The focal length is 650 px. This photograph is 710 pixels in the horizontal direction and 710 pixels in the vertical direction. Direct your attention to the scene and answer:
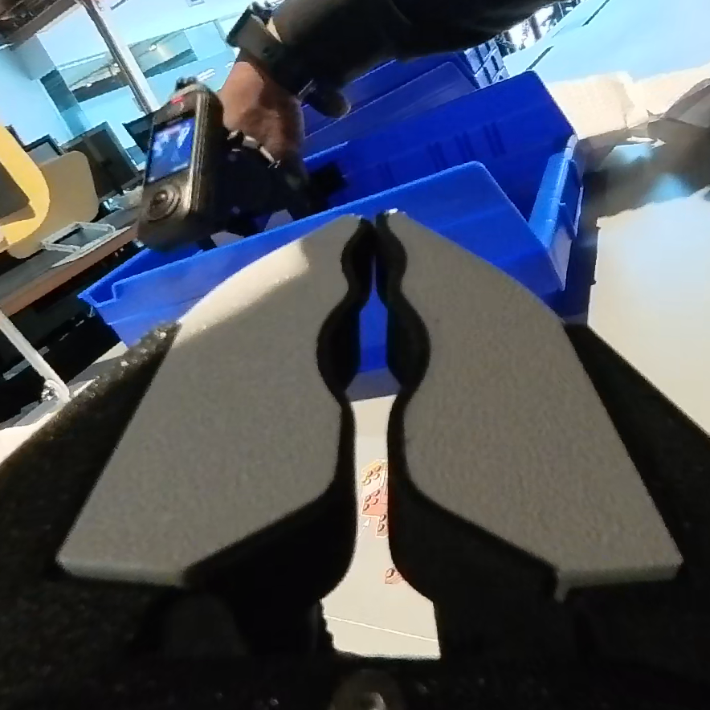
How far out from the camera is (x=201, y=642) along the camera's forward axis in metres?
0.06

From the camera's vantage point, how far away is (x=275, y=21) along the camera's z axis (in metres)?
0.43

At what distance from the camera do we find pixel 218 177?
0.40 meters

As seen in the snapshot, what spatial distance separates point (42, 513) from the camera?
72 millimetres

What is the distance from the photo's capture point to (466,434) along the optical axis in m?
0.08

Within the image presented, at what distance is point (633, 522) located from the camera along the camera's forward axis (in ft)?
0.23

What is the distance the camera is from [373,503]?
27.8cm

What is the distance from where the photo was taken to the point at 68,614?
0.06 m
